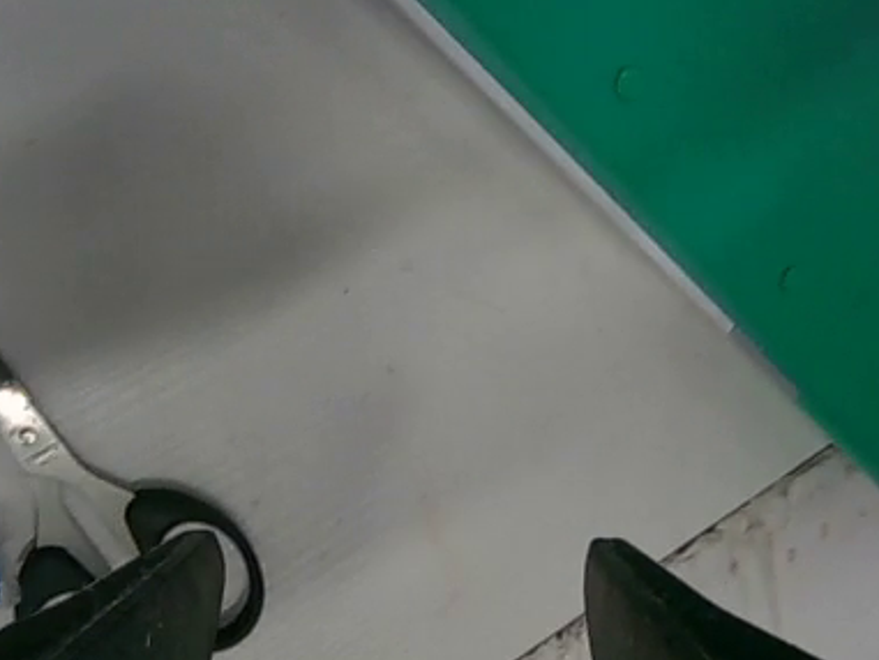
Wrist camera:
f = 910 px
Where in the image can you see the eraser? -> This photo doesn't show any eraser.
